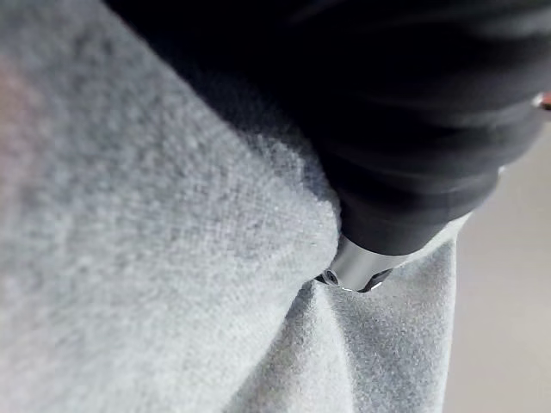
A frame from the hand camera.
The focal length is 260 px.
measured depth of the dark hand cover at (412, 128): 5.4 cm
d_depth(the spot at (479, 178), the spot at (77, 163)): 2.1 cm
closer one (the grey cloth at (128, 258), the spot at (380, 364)): the grey cloth at (128, 258)
